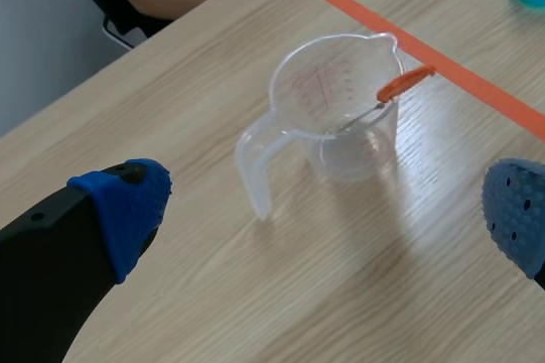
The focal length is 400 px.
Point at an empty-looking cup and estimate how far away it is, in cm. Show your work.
Location: (337, 106)
Endpoints: (295, 49), (346, 178)
Apparent size = sqrt((346 - 295)^2 + (178 - 49)^2) = 139 px
Actual size: about 11.1 cm
Distance = focal length * actual size / apparent size = 400 * 11.1 / 139 = 31.9 cm
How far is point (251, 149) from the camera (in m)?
0.27
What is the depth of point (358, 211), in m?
0.31
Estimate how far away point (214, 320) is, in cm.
29.3
